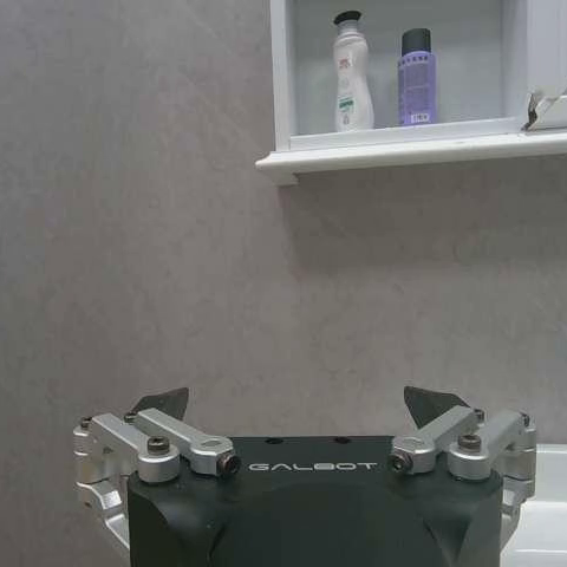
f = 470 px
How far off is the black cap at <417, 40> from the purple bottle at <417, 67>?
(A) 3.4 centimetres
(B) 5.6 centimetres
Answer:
A
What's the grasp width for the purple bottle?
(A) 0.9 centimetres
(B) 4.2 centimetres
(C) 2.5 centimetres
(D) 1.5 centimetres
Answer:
B
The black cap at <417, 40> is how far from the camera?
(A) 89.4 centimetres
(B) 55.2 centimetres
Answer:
B
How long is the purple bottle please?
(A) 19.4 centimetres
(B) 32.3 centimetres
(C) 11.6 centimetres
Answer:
C
